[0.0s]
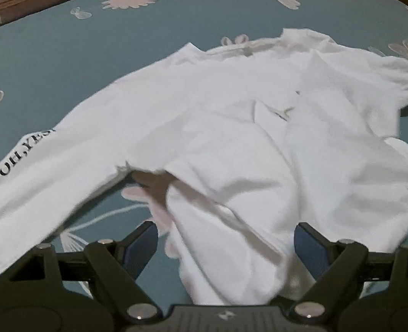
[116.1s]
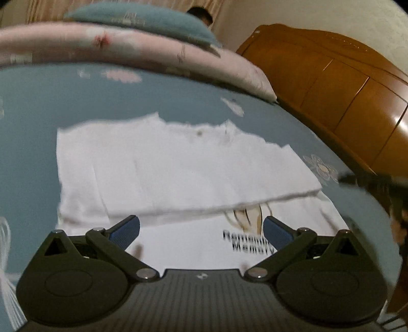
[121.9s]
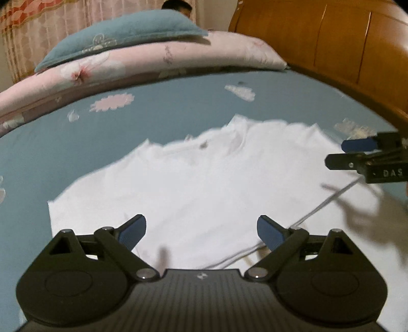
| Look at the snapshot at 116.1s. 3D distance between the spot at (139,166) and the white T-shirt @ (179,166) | 56 millimetres |
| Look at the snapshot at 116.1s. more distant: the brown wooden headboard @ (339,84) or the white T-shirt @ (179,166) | The brown wooden headboard |
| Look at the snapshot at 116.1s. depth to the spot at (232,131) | 417 millimetres |
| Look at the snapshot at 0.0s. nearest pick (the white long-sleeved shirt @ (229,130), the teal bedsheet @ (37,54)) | The white long-sleeved shirt |
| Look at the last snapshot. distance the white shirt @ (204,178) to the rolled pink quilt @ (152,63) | 560 millimetres |
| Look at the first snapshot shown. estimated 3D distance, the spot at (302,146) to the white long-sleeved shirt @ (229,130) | 63 millimetres |
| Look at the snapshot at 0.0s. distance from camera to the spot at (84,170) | 293 millimetres |
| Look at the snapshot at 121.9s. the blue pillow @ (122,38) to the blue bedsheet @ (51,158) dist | 540 millimetres |
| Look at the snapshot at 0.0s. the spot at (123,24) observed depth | 535 millimetres |
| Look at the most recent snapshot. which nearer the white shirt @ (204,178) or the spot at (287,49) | The white shirt @ (204,178) |
